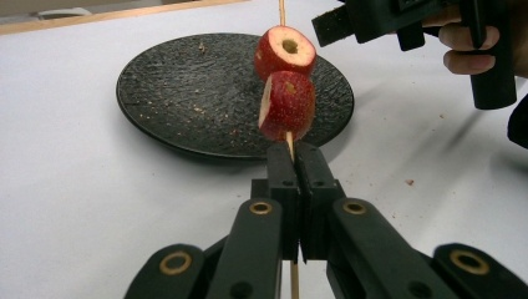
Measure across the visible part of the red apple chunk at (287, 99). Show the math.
True size ≈ 2.7 cm
Edges: (287, 71), (287, 131)
Size in the image = 131 - 71 = 60 px
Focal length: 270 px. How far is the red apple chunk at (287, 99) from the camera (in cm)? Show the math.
Depth = focal length · true size / size in the image = 270 · 2.7 / 60 = 12.2 cm
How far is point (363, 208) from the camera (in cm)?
7.0
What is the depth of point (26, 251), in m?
0.143
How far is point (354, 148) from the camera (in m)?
0.231
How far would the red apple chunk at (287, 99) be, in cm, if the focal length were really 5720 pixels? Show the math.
Depth = focal length · true size / size in the image = 5720 · 2.7 / 60 = 257.4 cm
